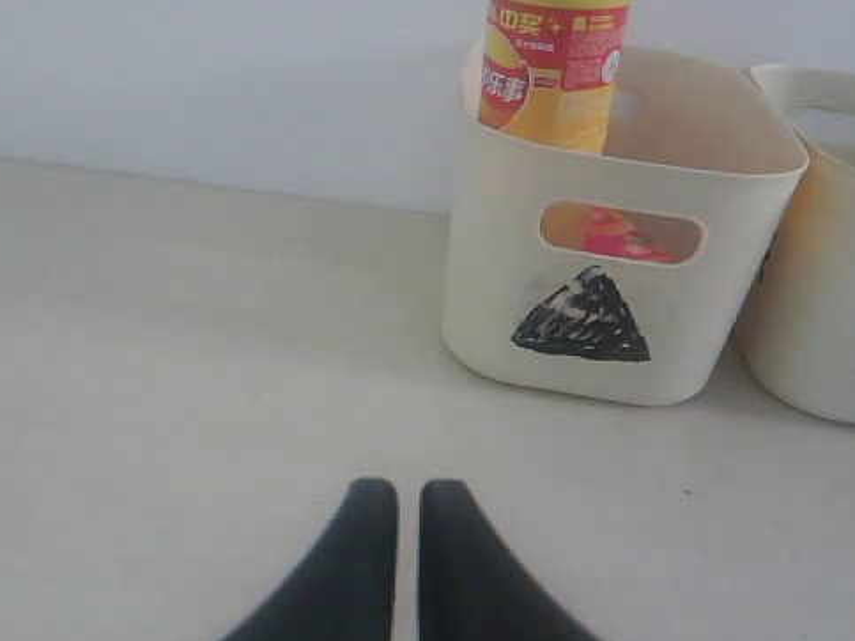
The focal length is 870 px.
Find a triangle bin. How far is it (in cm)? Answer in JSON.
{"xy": [487, 255], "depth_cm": 44.7}
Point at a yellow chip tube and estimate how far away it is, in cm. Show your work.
Pixel: (551, 61)
Edge pixels: (485, 36), (619, 63)
Size in the image = √((619 − 485)² + (63 − 36)²) = 137 px
True size ≈ 6.4 cm
Distance from the camera = focal length × true size / size in the image = 870 × 6.4 / 137 = 40.6 cm
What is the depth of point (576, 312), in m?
0.45
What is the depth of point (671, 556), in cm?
39.1
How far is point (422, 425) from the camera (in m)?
0.45
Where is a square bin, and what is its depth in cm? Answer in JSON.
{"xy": [831, 291], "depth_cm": 46.1}
